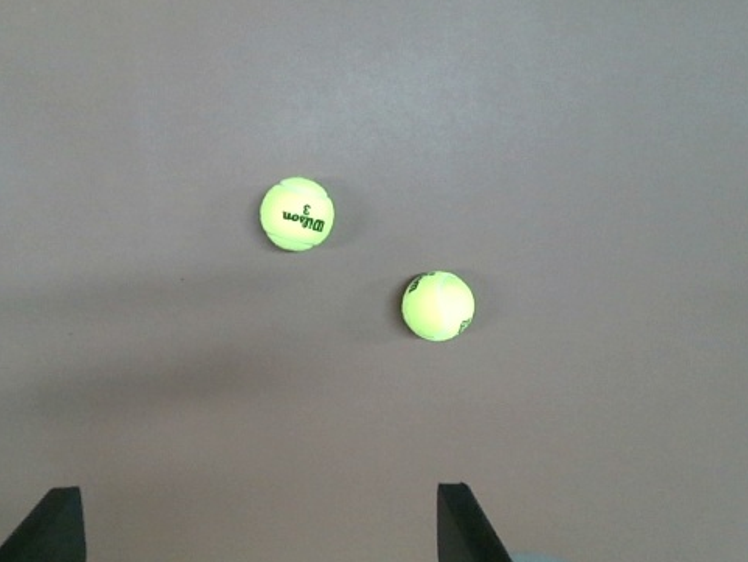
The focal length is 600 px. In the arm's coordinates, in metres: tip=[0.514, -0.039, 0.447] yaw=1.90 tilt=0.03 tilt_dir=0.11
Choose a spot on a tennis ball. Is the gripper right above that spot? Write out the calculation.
Tennis ball: at (294, 212)
Going straight down, the gripper lands at: (288, 268)
Offset right in the image ≈ 0.008 m
Offset up in the image ≈ 0.060 m
Image right, in the arm's axes = (cos(yaw), sin(yaw)) = (cos(1.90), sin(1.90)) = (-0.323, 0.946)
Image up, in the arm's axes = (-sin(yaw), cos(yaw)) = (-0.946, -0.323)
Move = offset right × image right + offset up × image up = 0.008 × (-0.323, 0.946) + 0.060 × (-0.946, -0.323) = (-0.059, -0.012) m
New position = tip + move = (0.514, -0.039) + (-0.059, -0.012) = (0.455, -0.051) m
Length of the move = √((-0.059)² + (-0.012)²) = 0.060 m
Lined up (within 0.02 m)? 0.060 ≥ 0.02, so no
